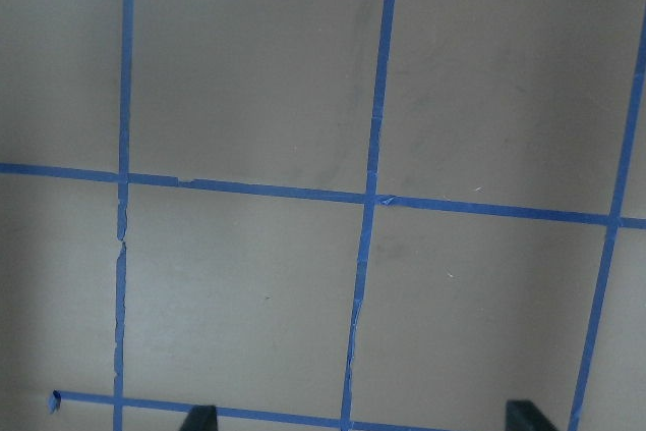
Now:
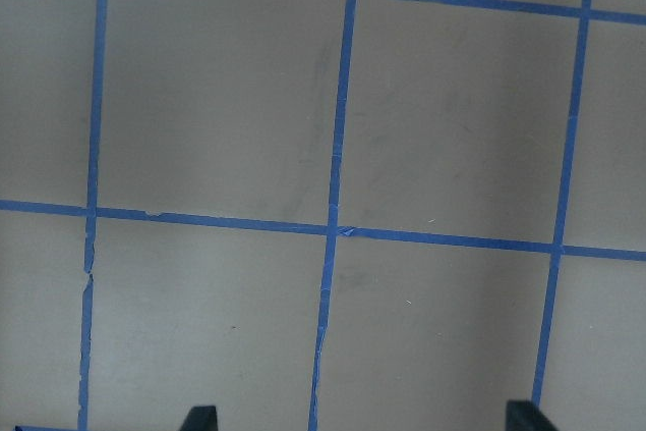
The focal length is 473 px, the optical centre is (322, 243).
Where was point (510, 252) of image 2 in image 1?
[562, 223]
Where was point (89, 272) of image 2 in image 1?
[121, 240]
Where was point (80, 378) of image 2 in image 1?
[116, 345]
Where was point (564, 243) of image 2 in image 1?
[621, 214]
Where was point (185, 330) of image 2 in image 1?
[218, 300]
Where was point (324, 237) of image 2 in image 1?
[361, 206]
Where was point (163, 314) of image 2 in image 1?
[196, 283]
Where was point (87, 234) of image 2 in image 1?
[120, 201]
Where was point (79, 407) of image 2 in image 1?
[115, 373]
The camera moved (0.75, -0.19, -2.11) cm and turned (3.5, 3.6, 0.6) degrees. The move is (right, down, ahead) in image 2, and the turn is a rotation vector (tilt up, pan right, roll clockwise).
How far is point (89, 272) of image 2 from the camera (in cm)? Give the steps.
In image 1: (121, 240)
Lens distortion: small
With the camera's turn undone = (121, 240) rotated by (-3.5, -3.6, -0.6) degrees = (85, 272)
Parallax in x = 85 - 89 = -4 px, too small to triangulate
Depth by eye ≈ 48.5 cm
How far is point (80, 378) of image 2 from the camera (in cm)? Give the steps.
In image 1: (116, 345)
Lens distortion: small
With the camera's turn undone = (116, 345) rotated by (-3.5, -3.6, -0.6) degrees = (77, 382)
Parallax in y = 382 - 378 = 4 px, too small to triangulate
Depth by eye ≈ 49.5 cm
